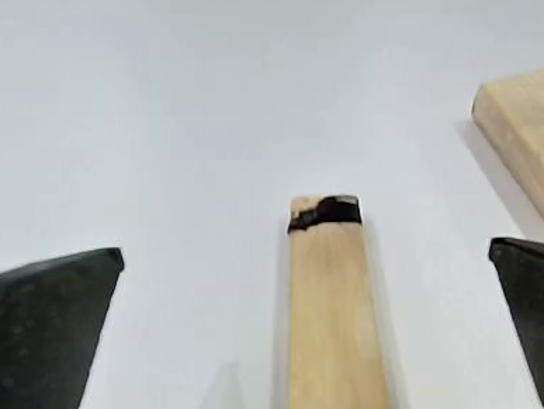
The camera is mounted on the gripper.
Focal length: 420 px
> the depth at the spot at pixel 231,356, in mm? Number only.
155
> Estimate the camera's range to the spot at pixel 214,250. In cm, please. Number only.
19.7
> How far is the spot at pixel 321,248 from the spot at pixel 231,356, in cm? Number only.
5.4
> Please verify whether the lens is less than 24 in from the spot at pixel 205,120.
yes
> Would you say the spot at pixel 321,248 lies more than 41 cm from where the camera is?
no
